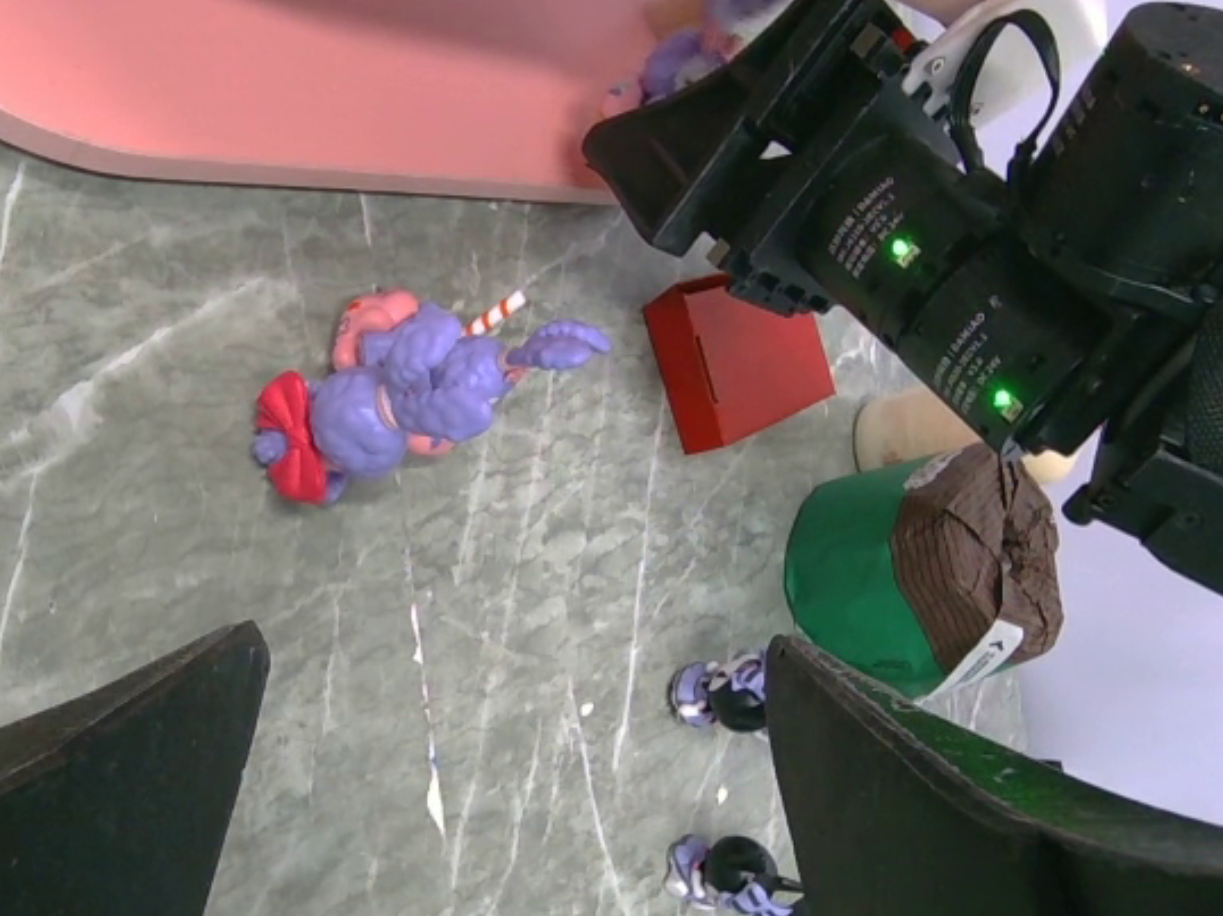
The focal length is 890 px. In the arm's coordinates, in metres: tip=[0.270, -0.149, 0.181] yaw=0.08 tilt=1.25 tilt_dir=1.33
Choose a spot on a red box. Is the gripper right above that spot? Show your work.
Red box: pixel (742, 367)
Spot straight below the gripper: (143, 691)
Offset right in the image ≈ 0.270 m
Offset up in the image ≈ 0.182 m
Image right, in the arm's axes = (cos(yaw), sin(yaw)) = (cos(0.08), sin(0.08)) = (0.997, 0.080)
Image up, in the arm's axes = (-sin(yaw), cos(yaw)) = (-0.080, 0.997)
Move = offset right × image right + offset up × image up = 0.270 × (0.997, 0.080) + 0.182 × (-0.080, 0.997) = (0.255, 0.203) m
Goal = tip + move = (0.270, -0.149) + (0.255, 0.203) = (0.525, 0.054) m
Distance to move = √(0.255² + 0.203²) = 0.326 m
Lined up (within 0.02 m)? 0.326 ≥ 0.02, so no
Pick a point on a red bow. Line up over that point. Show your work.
Red bow: pixel (298, 473)
Spot straight below the gripper: (143, 691)
Offset right in the image ≈ 0.034 m
Offset up in the image ≈ 0.072 m
Image right, in the arm's axes = (cos(yaw), sin(yaw)) = (cos(0.08), sin(0.08)) = (0.997, 0.080)
Image up, in the arm's axes = (-sin(yaw), cos(yaw)) = (-0.080, 0.997)
Move = offset right × image right + offset up × image up = 0.034 × (0.997, 0.080) + 0.072 × (-0.080, 0.997) = (0.028, 0.075) m
Goal = tip + move = (0.270, -0.149) + (0.028, 0.075) = (0.298, -0.074) m
Distance to move = √(0.028² + 0.075²) = 0.080 m
Lined up before moving (within 0.02 m)? 0.080 ≥ 0.02, so no
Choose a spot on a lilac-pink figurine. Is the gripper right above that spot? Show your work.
Lilac-pink figurine: pixel (414, 387)
Spot straight below the gripper: (143, 691)
Offset right in the image ≈ 0.044 m
Offset up in the image ≈ 0.091 m
Image right, in the arm's axes = (cos(yaw), sin(yaw)) = (cos(0.08), sin(0.08)) = (0.997, 0.080)
Image up, in the arm's axes = (-sin(yaw), cos(yaw)) = (-0.080, 0.997)
Move = offset right × image right + offset up × image up = 0.044 × (0.997, 0.080) + 0.091 × (-0.080, 0.997) = (0.037, 0.094) m
Goal = tip + move = (0.270, -0.149) + (0.037, 0.094) = (0.307, -0.055) m
Distance to move = √(0.037² + 0.094²) = 0.101 m
Lined up (within 0.02 m)? 0.101 ≥ 0.02, so no
